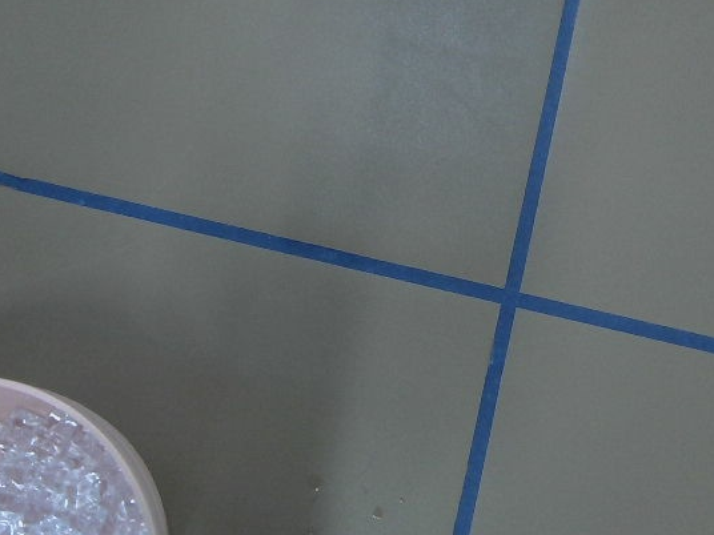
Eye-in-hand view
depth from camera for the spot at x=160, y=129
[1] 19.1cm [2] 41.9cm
[2]
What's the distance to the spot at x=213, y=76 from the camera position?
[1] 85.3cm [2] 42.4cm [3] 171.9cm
[2]
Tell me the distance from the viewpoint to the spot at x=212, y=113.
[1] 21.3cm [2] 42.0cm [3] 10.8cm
[2]
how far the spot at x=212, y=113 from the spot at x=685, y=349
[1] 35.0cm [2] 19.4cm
[1]
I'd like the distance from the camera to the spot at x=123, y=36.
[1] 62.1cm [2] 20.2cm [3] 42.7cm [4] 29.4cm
[3]
